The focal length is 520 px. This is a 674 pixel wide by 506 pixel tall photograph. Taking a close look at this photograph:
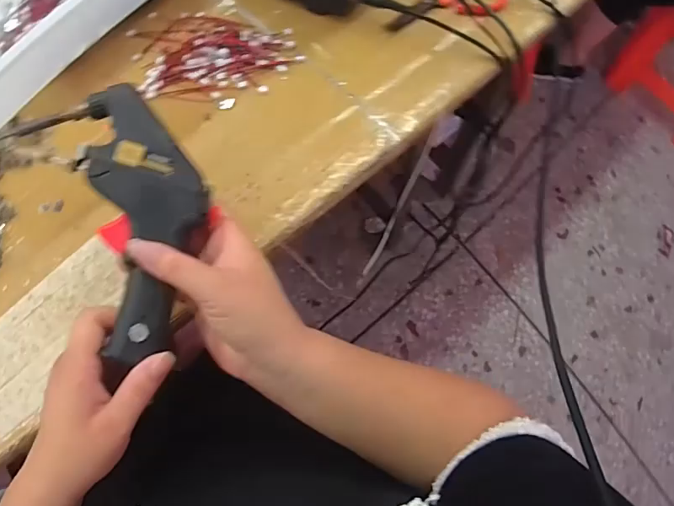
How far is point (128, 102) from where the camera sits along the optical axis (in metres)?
0.32

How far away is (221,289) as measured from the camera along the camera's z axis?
1.006 feet

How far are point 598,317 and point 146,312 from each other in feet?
3.87

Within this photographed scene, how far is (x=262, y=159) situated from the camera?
1.350 feet

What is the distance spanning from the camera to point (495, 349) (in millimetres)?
1151

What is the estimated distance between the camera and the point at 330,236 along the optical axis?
44.92 inches

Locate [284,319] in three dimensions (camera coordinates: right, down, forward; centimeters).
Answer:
(-3.2, 4.1, 31.7)

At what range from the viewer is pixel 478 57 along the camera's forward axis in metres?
0.45

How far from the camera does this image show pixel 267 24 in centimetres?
45.8

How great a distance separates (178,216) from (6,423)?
22.7cm

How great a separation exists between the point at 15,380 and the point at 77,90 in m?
0.28

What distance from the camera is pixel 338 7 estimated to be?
455 millimetres

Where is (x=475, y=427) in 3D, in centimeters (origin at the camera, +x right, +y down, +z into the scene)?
(10.1, 12.3, 34.7)

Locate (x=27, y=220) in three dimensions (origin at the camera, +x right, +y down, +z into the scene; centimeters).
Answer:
(-26.6, -2.7, 39.0)

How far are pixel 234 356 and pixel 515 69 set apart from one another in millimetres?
1201

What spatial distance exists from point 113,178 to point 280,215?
5.24 inches

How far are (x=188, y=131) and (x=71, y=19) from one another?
0.489ft

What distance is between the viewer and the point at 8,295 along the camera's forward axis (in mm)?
369
